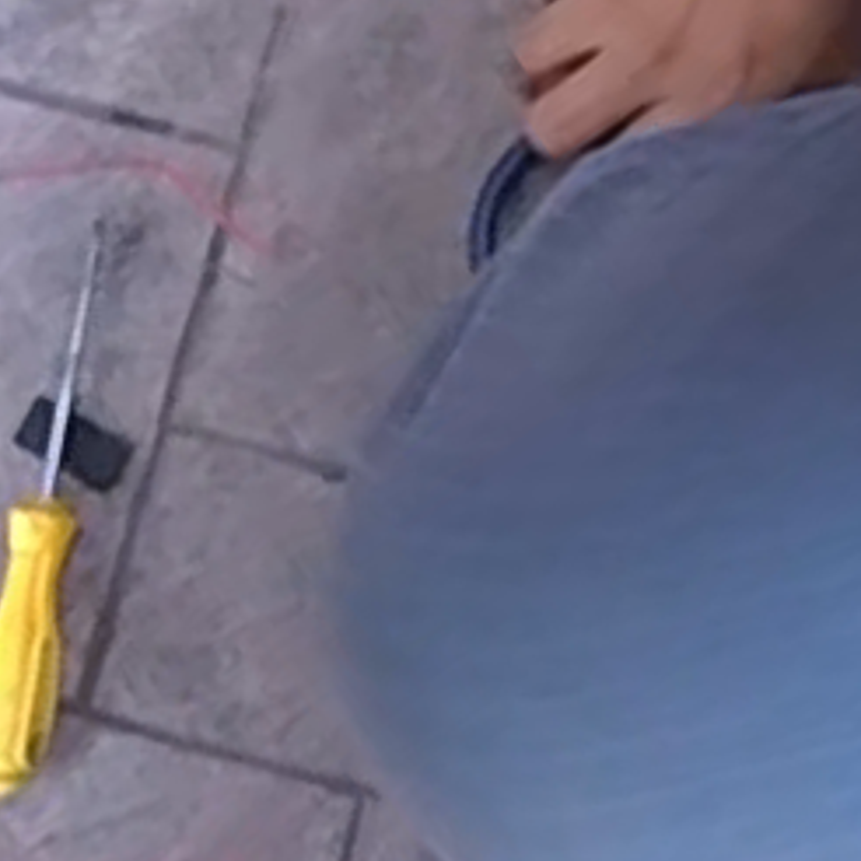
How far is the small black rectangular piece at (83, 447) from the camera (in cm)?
68.8
